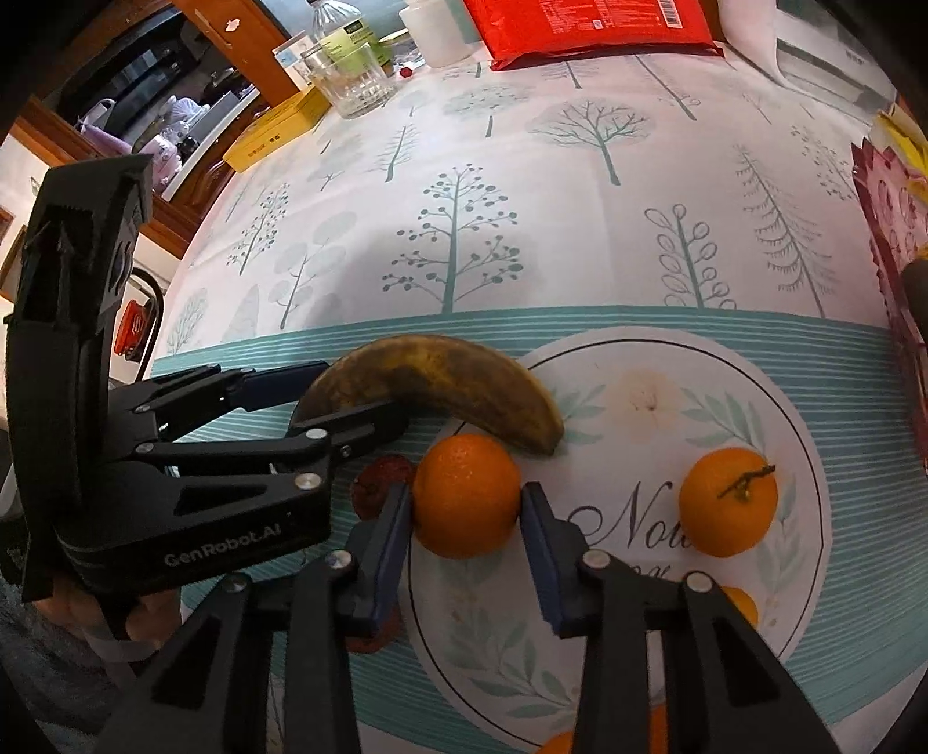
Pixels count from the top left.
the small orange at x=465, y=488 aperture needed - 1.4 inches
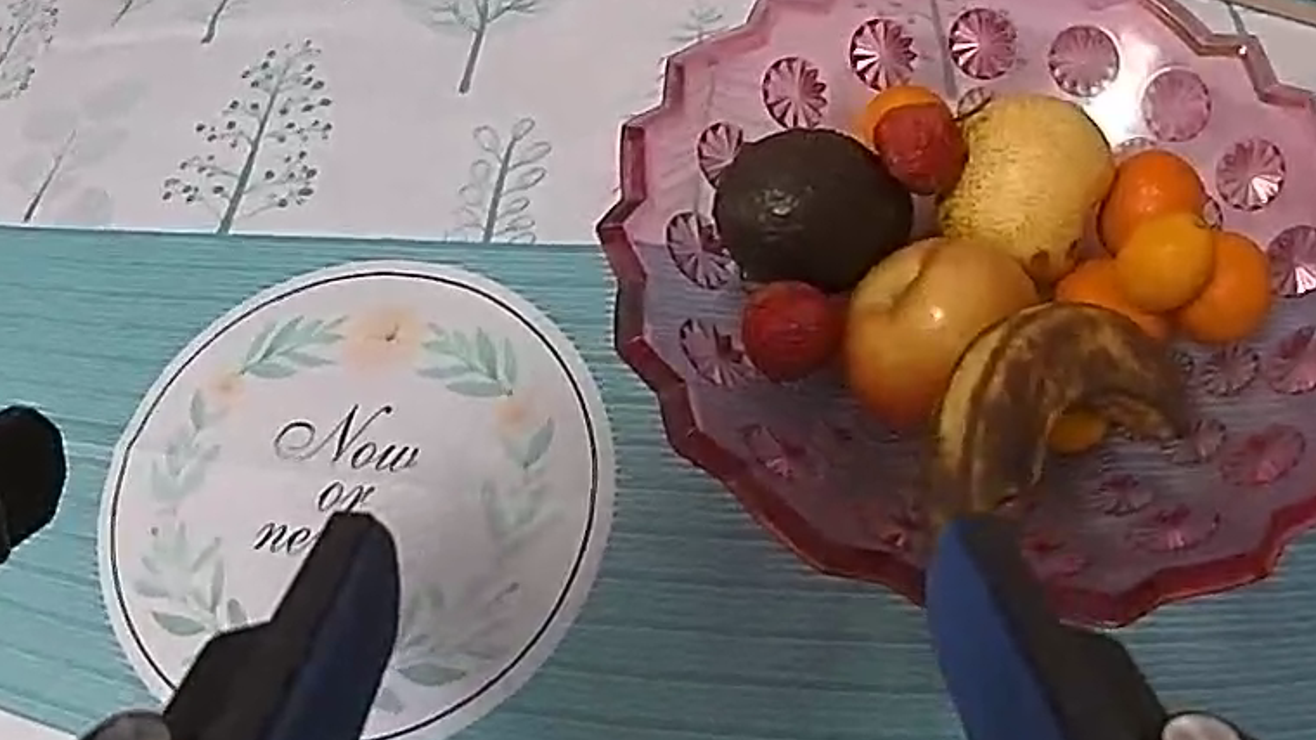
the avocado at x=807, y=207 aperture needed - 2.6 inches
